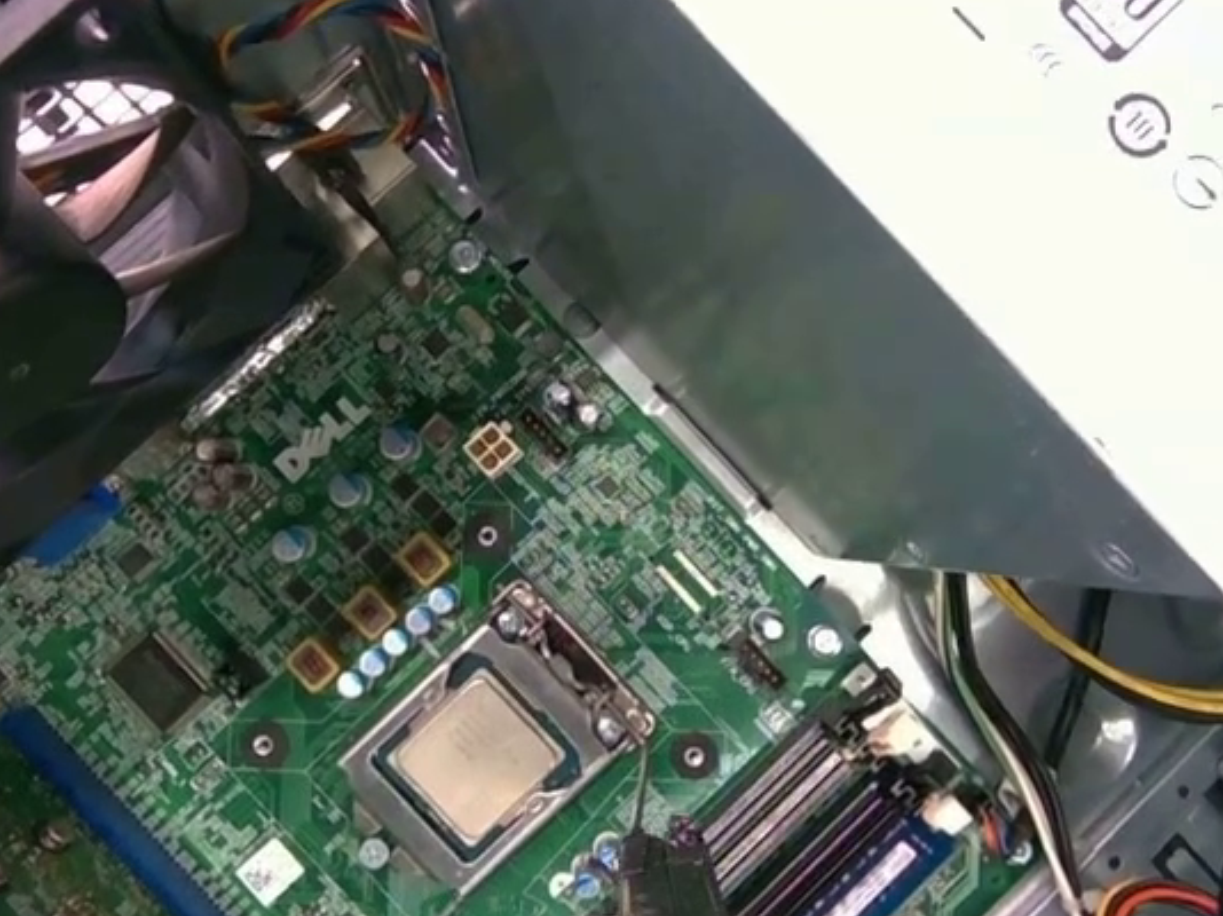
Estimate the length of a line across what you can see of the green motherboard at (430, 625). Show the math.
Actual size: about 16.1 cm
Edges: (168, 855), (658, 427)
Apparent size = sqrt((658 - 168)^2 + (855 - 427)^2) = 651 px
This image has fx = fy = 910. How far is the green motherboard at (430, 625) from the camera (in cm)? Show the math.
Distance = focal length * actual size / apparent size = 910 * 16.1 / 651 = 22.5 cm
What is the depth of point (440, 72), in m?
0.171
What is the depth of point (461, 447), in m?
0.229
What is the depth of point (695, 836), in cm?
22.4
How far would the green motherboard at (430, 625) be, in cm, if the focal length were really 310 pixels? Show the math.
Distance = focal length * actual size / apparent size = 310 * 16.1 / 651 = 7.7 cm
